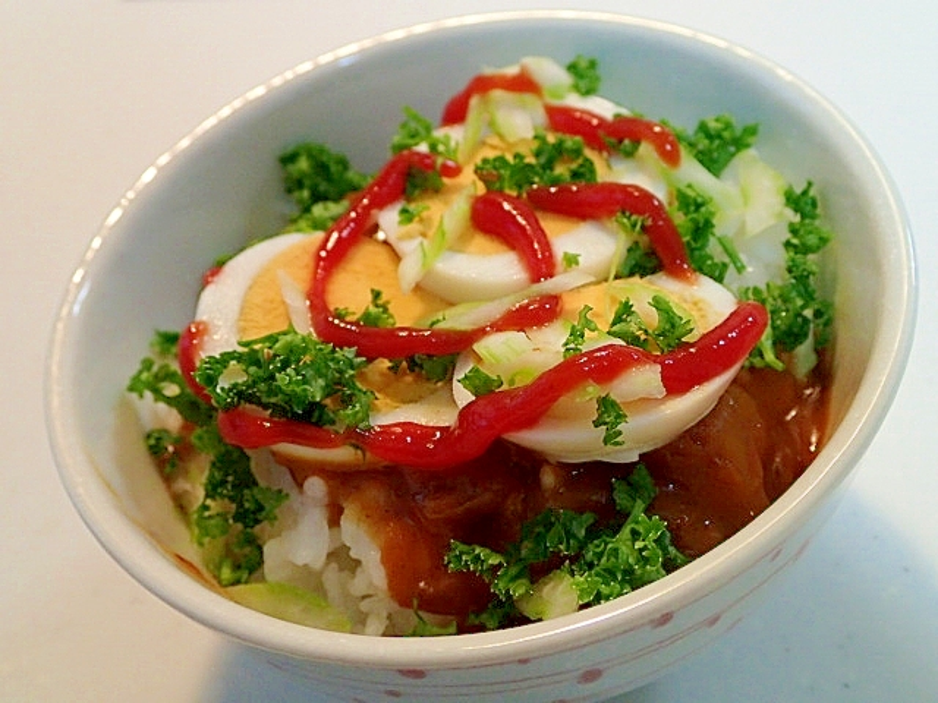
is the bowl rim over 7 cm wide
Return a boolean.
True
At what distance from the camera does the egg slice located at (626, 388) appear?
25.6 cm.
